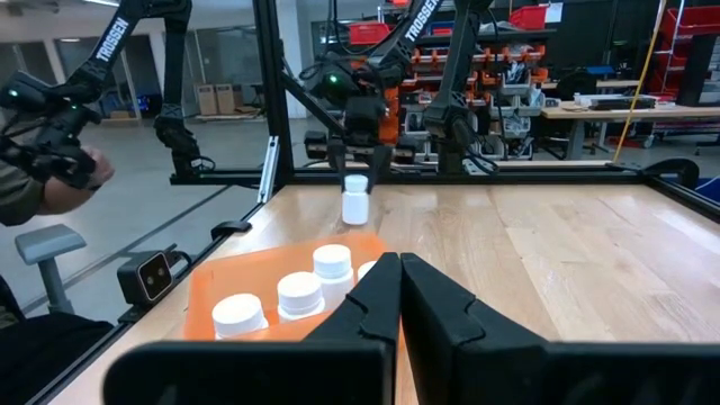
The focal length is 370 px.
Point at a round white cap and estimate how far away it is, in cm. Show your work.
Pixel: (239, 318)
Endpoints: (213, 320), (261, 308)
Size in the image = √((261 − 213)² + (320 − 308)²) = 49 px
Actual size ≈ 3.6 cm
Depth = focal length × actual size / size in the image = 370 × 3.6 / 49 = 27.2 cm
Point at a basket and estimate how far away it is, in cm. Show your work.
Pixel: (529, 17)
Endpoints: (510, 18), (545, 18)
Size in the image = 545 − 510 = 35 px
Actual size ≈ 17.8 cm
Depth = focal length × actual size / size in the image = 370 × 17.8 / 35 = 188.2 cm
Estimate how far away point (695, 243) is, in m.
0.465
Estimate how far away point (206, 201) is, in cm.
309.5
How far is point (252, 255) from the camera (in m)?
0.366
